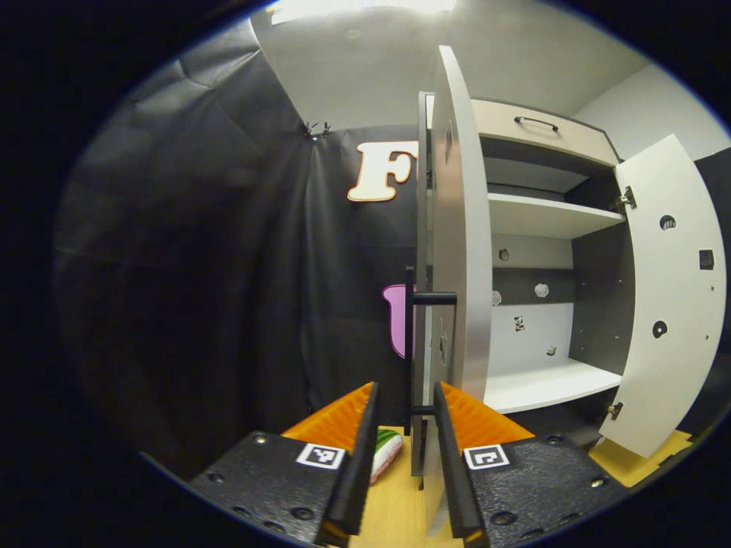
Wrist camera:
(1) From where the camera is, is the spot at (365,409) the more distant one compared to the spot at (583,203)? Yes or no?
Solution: no
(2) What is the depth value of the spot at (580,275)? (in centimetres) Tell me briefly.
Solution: Roughly 49.7 centimeters from the viewpoint.
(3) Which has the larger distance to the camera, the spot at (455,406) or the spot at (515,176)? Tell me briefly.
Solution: The spot at (515,176), by depth.
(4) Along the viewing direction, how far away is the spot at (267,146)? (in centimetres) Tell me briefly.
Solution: Estimated at 56.9 centimeters.
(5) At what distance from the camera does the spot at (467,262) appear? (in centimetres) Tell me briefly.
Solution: About 12.5 centimeters.
